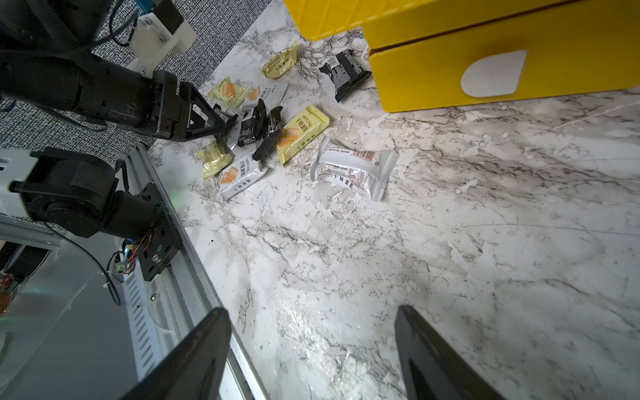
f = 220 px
Prompt: I'd like the distance from the camera to the cookies at pixel column 301, row 133. Give it in millimeters.
Response: 301 mm

Prompt: I'd like the distance from the camera to point column 367, row 357. Give it in millimeters.
Response: 173 mm

Prompt: I'd like the distance from the camera to point column 219, row 191. Give it in millimeters.
Response: 325 mm

Prompt: I'd like the distance from the camera to point column 381, row 386. Give it in millimeters.
Response: 162 mm

Prompt: I'd like the distance from the camera to point column 204, row 167. Give it in millimeters.
Response: 353 mm

Prompt: I'd like the distance from the camera to point column 458, row 337. Give it in millimeters.
Response: 155 mm

Prompt: How much is the distance from point column 381, row 386 to the cookies at pixel column 301, row 133? Give it in millimeters.
Response: 257 mm

Prompt: Point column 311, row 172 and point column 278, row 178: which one is nearer to the camera?
Response: point column 311, row 172

